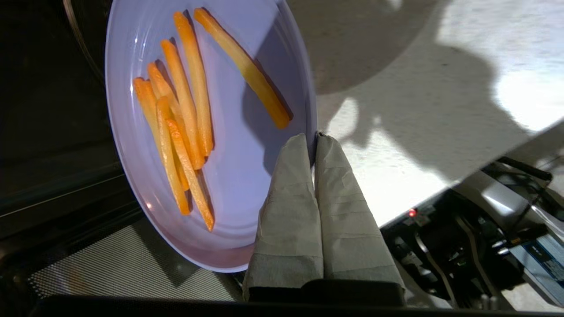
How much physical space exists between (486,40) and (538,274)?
80.8cm

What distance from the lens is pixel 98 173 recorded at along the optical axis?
0.319 m

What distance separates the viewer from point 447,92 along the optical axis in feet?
0.815

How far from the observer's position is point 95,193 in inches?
12.16

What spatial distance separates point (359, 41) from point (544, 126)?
16.8 cm

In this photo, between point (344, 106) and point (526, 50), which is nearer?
point (526, 50)

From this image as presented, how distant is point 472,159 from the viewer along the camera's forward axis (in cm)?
25.5

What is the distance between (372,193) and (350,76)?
0.420ft

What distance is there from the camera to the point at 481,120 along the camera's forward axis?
243 mm

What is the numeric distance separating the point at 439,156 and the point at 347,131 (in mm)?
91

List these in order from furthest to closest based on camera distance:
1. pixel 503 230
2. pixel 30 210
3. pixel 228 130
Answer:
1. pixel 503 230
2. pixel 30 210
3. pixel 228 130

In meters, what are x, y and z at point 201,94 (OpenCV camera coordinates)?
(-0.057, -0.045, 0.196)

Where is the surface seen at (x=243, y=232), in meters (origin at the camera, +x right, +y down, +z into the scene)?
(-0.027, 0.049, 0.190)

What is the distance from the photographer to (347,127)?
0.995ft

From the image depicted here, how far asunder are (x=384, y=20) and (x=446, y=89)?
0.083 meters

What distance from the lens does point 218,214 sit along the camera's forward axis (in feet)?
0.678

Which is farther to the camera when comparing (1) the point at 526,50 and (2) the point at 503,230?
(2) the point at 503,230

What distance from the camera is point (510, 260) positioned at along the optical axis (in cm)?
74.6

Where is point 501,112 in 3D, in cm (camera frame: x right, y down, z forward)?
(18.2, -4.0, 23.4)

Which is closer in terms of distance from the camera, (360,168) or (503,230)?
(360,168)

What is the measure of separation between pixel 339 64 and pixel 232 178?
0.168m

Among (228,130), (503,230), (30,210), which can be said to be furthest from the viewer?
(503,230)

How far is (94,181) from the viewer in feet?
1.021
